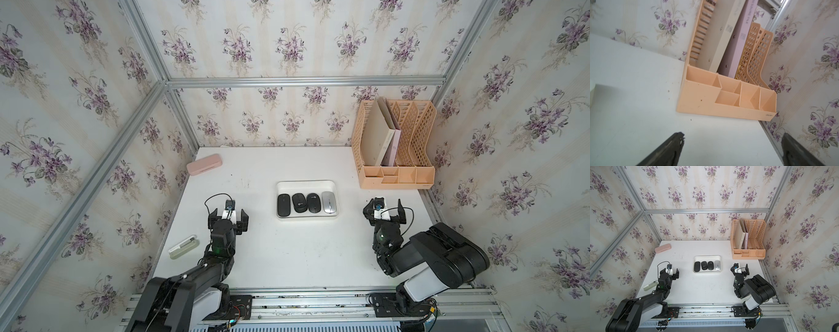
the tall peach lattice file organiser at pixel (724, 100) offset from fingertips along pointing direction (inches):
7
left or right from the gripper to the tall peach lattice file organiser at pixel (724, 100):
left
